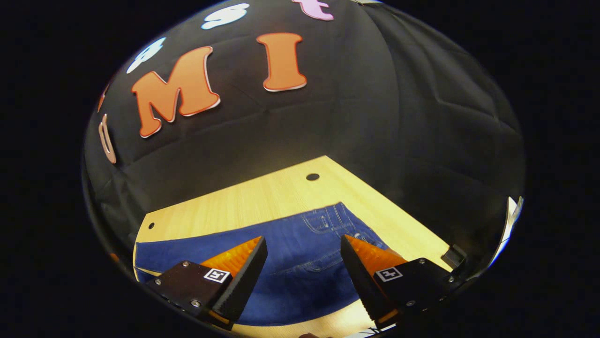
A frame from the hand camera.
the point at <250, 259> distance from lens - 93 mm
the point at <243, 180> distance from lens - 651 mm
the point at <217, 208> depth - 511 mm
the point at <225, 179> distance from lens - 597 mm
the point at <399, 95> or the point at <191, 106> farther away - the point at <399, 95>
real distance the point at <250, 259> to the point at <297, 195> - 428 mm
the point at <297, 195> depth value - 520 mm
